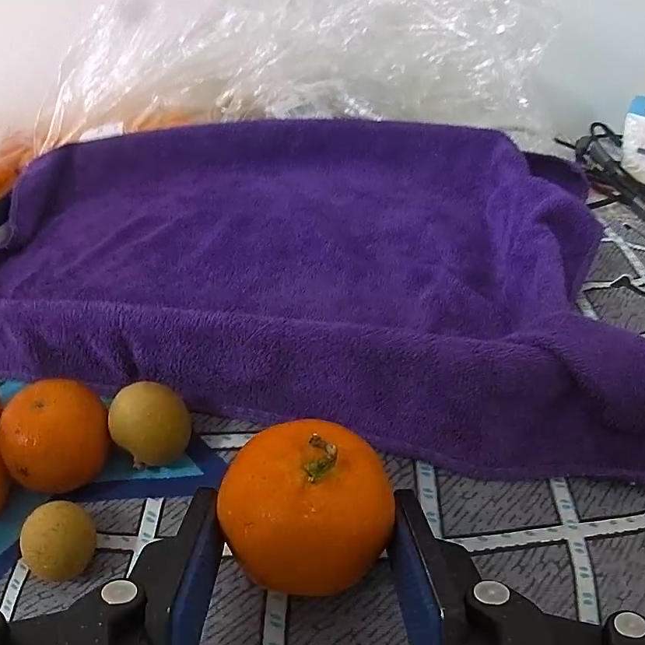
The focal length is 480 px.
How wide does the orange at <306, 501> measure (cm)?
roughly 3.8 cm
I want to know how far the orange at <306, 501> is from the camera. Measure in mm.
roughly 96 mm
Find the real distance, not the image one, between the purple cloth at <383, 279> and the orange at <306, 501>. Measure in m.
roughly 0.130 m
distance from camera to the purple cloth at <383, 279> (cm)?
roughly 20.1 cm
